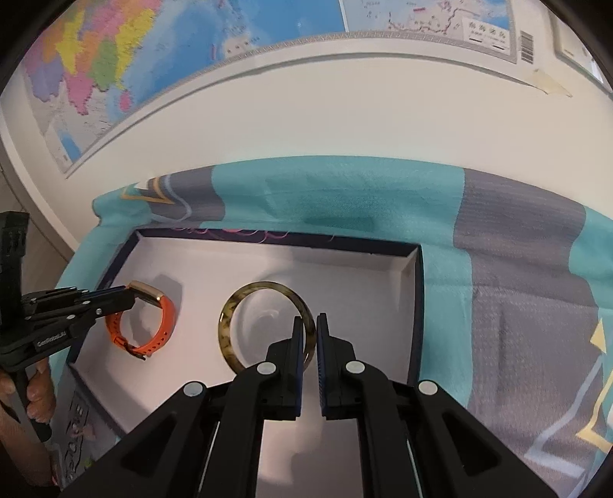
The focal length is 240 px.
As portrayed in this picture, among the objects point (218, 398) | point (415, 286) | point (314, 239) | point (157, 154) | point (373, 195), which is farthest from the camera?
point (157, 154)

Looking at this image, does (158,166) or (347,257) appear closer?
(347,257)

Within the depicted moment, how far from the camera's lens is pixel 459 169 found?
0.520ft

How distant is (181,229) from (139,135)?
0.184m

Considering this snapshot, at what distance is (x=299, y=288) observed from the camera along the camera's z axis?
0.169m

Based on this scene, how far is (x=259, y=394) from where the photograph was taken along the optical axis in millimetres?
64

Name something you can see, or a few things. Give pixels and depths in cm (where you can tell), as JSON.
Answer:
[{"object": "box", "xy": [420, 307], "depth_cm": 11.5}, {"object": "tortoiseshell bangle", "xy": [227, 318]}]

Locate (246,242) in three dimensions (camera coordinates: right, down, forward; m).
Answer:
(-0.050, -0.018, 0.184)

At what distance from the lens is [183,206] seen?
0.289 meters

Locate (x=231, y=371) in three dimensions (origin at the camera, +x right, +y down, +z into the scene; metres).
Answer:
(-0.052, 0.071, 0.141)

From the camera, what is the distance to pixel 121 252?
0.211 meters

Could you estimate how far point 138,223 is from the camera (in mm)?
309

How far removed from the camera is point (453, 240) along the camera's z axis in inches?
7.54

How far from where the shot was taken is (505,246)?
16.5 centimetres

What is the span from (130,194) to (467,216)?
0.470m

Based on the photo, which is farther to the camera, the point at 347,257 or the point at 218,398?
the point at 347,257

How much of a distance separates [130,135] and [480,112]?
0.408 meters

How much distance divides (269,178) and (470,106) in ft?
0.643
